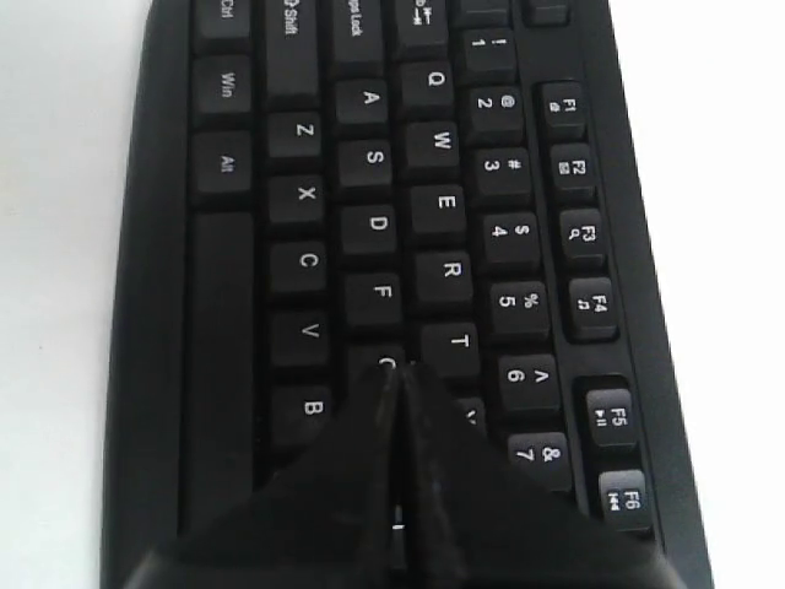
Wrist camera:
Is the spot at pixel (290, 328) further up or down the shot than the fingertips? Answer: Up
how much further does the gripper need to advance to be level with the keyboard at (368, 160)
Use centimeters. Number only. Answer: 6.7
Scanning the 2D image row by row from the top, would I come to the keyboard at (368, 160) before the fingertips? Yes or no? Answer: Yes
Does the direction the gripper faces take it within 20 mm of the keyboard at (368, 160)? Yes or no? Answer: No
